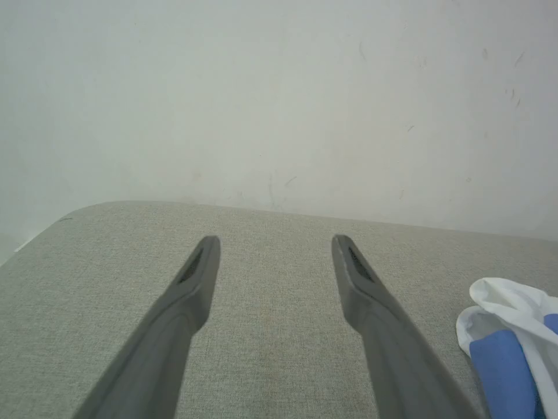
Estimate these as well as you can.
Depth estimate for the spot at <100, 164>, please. 537 millimeters
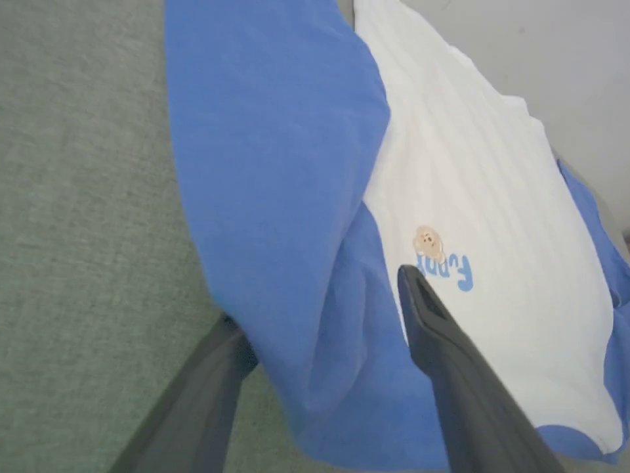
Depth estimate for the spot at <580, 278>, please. 301 millimeters
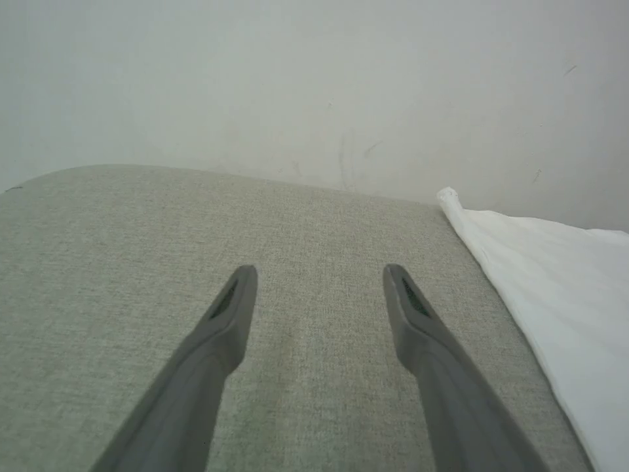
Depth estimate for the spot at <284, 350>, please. 143 millimeters
